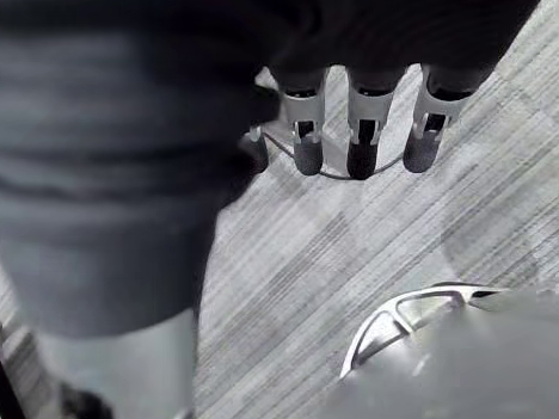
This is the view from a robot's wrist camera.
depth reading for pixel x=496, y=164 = 0.51 m
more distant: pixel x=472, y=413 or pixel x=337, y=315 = Pixel x=337, y=315
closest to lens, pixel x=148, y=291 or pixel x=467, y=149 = Pixel x=148, y=291
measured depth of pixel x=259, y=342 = 0.64 m
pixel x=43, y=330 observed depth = 0.07 m
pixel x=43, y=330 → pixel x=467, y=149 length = 0.58 m
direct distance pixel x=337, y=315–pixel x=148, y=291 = 0.56 m
